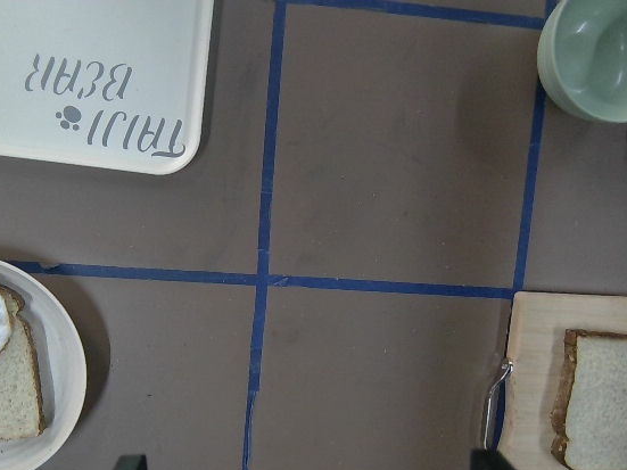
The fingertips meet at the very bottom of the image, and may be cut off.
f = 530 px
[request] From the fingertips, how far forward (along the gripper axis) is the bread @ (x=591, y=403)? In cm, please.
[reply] 31.6
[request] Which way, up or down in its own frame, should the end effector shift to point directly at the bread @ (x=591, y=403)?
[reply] down
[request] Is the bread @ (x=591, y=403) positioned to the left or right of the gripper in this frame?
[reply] right
